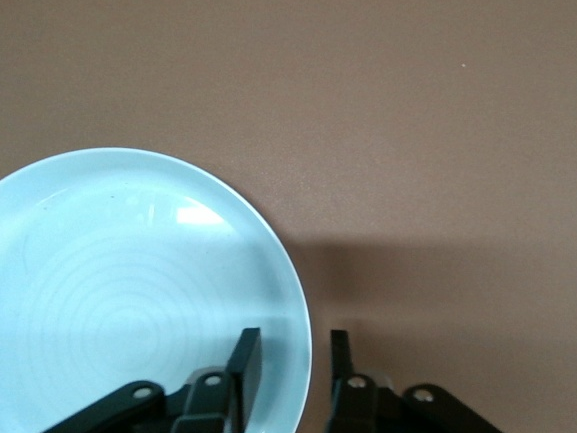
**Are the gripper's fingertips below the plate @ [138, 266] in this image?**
yes

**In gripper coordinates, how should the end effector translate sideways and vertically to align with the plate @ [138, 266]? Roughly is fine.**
8 centimeters to the left / 3 centimeters up

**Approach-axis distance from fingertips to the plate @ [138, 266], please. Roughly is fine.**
3 centimeters

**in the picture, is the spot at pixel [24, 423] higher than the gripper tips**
no

